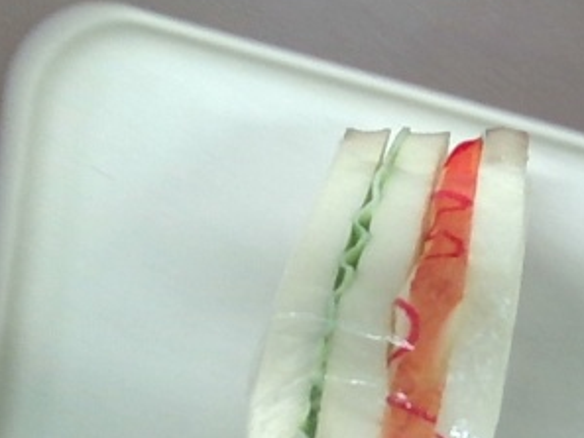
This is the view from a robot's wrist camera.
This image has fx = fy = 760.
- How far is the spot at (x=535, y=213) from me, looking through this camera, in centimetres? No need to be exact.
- around 24 centimetres
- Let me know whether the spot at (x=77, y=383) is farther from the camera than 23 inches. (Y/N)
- N
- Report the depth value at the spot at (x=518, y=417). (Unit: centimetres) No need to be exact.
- around 24 centimetres
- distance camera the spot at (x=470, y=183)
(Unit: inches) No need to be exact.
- around 7 inches
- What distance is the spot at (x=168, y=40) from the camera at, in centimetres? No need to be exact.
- around 26 centimetres
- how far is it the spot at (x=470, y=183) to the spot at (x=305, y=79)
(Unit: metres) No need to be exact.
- around 0.08 metres
